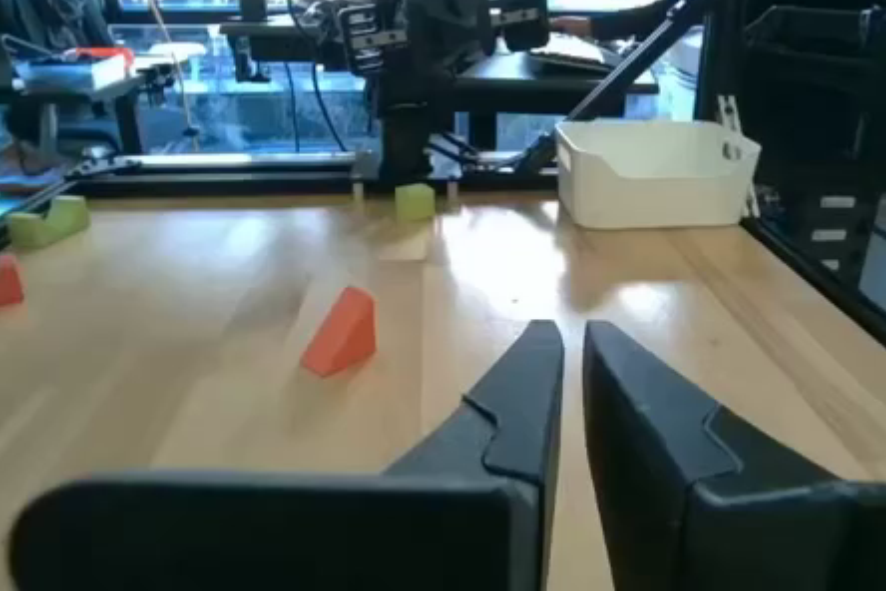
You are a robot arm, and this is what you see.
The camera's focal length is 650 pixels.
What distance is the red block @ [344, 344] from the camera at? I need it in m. It's roughly 0.421 m from the lens.
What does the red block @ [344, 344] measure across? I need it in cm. That'd be about 4.0 cm.
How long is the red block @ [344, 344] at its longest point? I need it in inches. Roughly 2.3 in.
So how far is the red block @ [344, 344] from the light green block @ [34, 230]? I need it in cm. Just about 37.4 cm.
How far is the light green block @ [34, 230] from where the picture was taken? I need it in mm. The depth is 585 mm.
